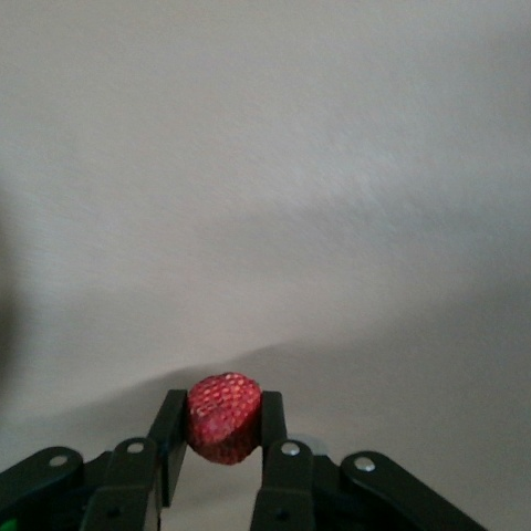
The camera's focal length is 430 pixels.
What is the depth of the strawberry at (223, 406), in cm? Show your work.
True size ~ 3.0 cm
Endpoints: (220, 463), (226, 373)
Size in pixels = sqrt((226 - 220)**2 + (463 - 373)**2) = 90 px
Distance = focal length * true size / size in pixels = 430 * 3.0 / 90 = 14.3 cm
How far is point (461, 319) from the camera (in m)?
0.20
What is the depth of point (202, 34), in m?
0.18
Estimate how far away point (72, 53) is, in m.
0.17
